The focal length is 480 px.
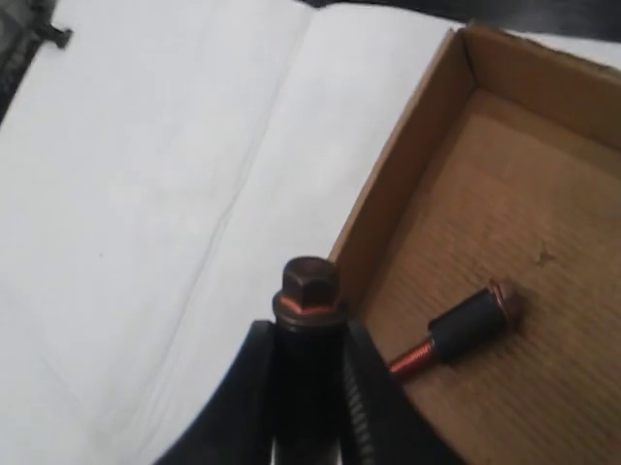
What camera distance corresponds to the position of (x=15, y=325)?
1.452 ft

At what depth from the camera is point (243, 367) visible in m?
0.098

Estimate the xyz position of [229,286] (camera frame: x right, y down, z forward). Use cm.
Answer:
(-6.1, 5.3, 35.1)

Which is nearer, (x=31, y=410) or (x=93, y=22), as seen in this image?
(x=31, y=410)

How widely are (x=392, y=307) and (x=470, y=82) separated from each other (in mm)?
141

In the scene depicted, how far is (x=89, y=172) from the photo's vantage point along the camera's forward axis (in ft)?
1.533

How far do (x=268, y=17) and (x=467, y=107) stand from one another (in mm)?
214

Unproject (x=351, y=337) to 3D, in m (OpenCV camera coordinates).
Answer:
(0.008, 0.028, 0.110)

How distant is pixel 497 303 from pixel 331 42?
0.241 m

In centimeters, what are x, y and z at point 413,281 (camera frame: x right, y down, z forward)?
(5.6, 3.9, 27.7)

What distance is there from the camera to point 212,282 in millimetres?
359

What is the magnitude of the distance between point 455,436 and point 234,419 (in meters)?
0.195

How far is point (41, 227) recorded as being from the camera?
473 millimetres

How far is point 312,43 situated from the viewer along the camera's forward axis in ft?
1.287

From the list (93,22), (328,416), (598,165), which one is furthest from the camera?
(93,22)

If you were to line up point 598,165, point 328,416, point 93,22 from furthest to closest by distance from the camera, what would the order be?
point 93,22 → point 598,165 → point 328,416

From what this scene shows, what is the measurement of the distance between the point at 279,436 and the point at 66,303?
0.373 meters

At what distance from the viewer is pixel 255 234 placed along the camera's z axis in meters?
0.356

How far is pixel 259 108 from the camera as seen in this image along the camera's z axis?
39.7cm

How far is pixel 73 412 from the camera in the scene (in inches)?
14.86

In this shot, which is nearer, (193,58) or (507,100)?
(507,100)

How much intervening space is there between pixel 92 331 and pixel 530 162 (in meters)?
0.347
